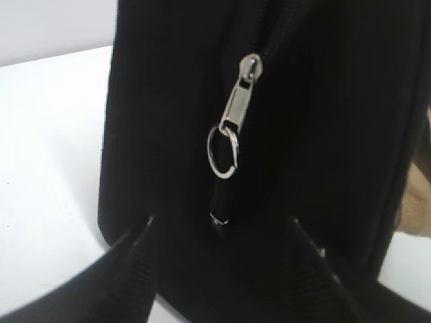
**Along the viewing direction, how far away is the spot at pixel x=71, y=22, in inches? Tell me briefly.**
15.6 in or so.

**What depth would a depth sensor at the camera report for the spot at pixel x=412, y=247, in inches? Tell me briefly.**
About 8.0 in.

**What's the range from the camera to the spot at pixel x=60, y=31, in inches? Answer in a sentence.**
The camera is 15.4 in from the spot at pixel x=60, y=31.

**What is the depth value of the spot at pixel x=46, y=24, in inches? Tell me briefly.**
Approximately 14.9 in.

